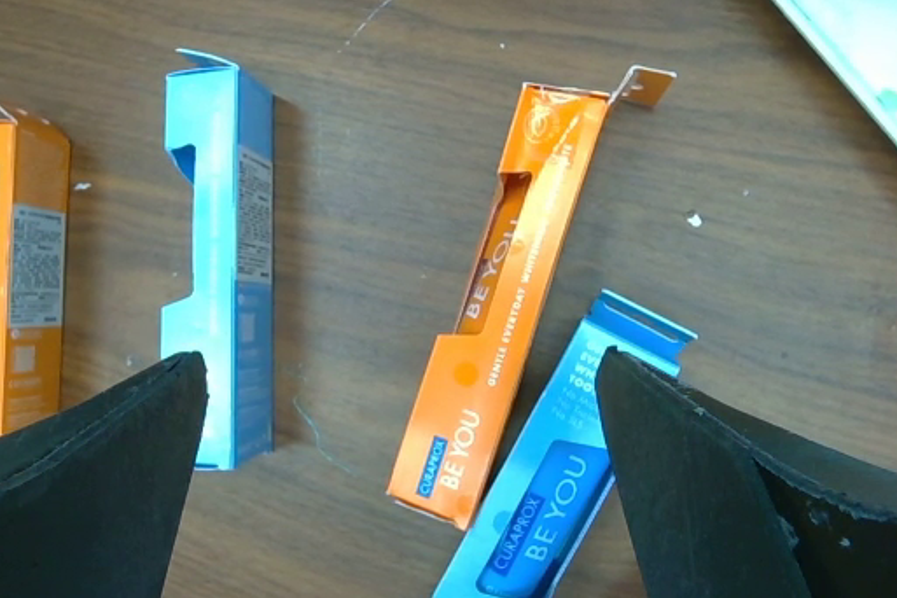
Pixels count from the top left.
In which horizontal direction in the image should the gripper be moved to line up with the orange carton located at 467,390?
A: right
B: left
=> A: right
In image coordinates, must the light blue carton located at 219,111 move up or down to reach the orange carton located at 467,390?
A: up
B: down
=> B: down
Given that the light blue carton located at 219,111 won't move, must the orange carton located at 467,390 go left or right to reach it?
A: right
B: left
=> B: left
